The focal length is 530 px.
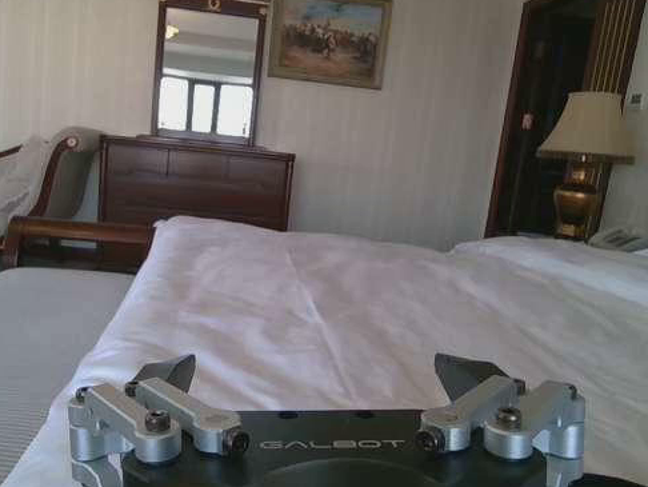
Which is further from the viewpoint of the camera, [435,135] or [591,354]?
[435,135]

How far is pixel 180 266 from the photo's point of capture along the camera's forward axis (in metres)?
1.103

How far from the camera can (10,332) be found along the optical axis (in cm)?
103.5

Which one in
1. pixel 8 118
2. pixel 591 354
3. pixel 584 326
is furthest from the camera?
pixel 8 118

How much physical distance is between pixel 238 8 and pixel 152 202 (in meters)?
1.399

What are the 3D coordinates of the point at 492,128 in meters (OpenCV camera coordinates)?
(1.223, -0.835, 3.919)

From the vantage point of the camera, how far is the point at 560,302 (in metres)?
1.119

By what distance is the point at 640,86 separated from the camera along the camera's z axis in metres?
2.681

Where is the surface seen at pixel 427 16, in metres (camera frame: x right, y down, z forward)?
(0.711, -1.569, 3.690)

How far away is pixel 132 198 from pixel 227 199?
1.833ft

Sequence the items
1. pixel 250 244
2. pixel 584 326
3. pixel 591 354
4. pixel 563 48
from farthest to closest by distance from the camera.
pixel 563 48 → pixel 250 244 → pixel 584 326 → pixel 591 354

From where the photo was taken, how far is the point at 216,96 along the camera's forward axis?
3479mm

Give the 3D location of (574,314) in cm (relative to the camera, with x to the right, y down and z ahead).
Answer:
(48.4, 13.8, 105.3)

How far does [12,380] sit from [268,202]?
2.421m

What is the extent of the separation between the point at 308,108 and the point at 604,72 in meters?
1.767

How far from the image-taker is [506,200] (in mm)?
3890

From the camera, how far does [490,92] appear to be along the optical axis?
386.8 cm

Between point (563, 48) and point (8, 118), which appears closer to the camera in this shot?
point (8, 118)

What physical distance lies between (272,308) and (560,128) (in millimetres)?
2292

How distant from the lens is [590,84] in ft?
9.851

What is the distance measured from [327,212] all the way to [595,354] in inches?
117.93

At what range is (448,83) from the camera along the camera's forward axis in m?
3.800
